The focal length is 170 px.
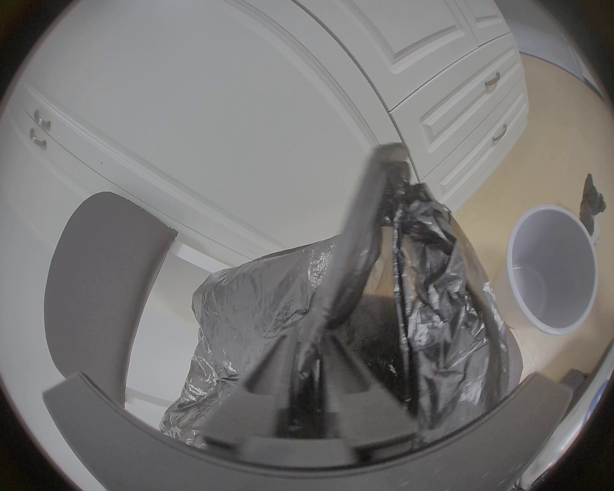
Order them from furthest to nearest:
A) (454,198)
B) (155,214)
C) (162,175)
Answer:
(454,198) > (155,214) > (162,175)

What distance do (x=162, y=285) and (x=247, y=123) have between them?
0.446 m

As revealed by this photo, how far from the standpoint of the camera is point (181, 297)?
400 millimetres

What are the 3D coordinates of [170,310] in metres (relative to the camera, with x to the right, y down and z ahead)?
(-0.439, 0.207, 0.423)

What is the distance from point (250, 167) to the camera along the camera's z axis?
240 millimetres

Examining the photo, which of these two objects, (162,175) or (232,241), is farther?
(232,241)

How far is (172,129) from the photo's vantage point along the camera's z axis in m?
0.167

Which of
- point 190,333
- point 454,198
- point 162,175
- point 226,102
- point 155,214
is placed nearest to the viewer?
point 226,102

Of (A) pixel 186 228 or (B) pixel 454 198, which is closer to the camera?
(A) pixel 186 228

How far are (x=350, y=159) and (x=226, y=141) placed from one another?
0.673 feet

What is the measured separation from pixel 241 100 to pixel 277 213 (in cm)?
19.5

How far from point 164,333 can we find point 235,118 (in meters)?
0.722

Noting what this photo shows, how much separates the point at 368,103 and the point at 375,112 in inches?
0.77

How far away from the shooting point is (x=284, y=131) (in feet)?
0.709

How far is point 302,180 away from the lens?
0.276 meters

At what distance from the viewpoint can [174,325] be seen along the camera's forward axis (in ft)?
1.509

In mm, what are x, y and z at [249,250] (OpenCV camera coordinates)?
(-121, 9, 348)

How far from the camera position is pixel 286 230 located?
1.114 feet

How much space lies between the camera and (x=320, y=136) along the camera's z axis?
0.764 feet

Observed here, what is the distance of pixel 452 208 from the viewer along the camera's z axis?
0.425 meters

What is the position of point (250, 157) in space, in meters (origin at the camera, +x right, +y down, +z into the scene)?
(-0.085, -0.137, 0.231)

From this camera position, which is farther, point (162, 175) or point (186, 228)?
point (186, 228)
